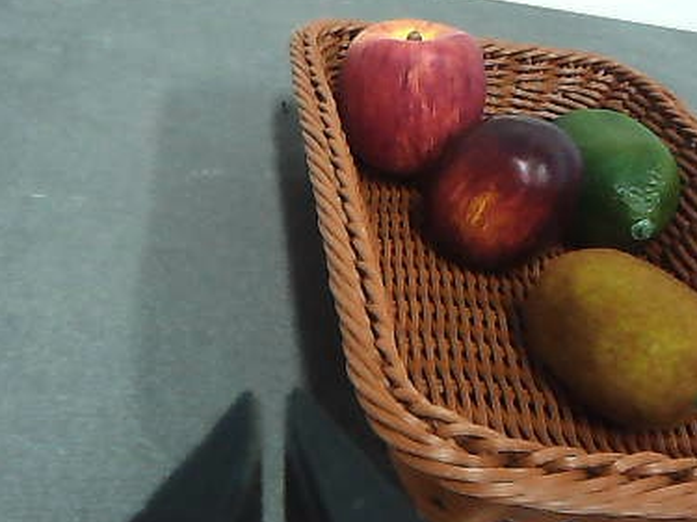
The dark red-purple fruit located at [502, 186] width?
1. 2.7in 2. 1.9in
1. 2.7in
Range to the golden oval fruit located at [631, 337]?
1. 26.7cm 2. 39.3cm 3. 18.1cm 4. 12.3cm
1. 26.7cm
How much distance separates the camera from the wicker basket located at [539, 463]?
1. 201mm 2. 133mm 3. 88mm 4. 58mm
1. 201mm
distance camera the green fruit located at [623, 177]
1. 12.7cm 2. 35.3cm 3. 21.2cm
2. 35.3cm
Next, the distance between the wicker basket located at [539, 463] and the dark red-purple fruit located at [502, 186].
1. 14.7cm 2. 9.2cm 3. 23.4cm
1. 14.7cm
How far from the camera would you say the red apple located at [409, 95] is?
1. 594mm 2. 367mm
2. 367mm
